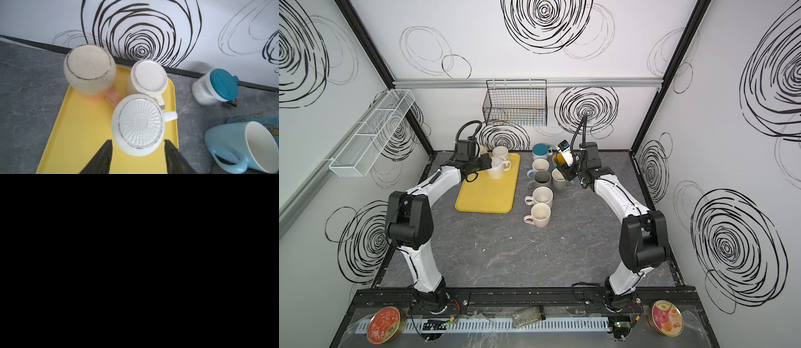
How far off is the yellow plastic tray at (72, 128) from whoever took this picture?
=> 20.2 centimeters
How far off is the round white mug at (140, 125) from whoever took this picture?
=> 15.5 centimeters
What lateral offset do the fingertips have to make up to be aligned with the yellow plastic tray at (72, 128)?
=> 13.6 centimeters left
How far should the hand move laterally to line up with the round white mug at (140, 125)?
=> 0.5 centimeters right
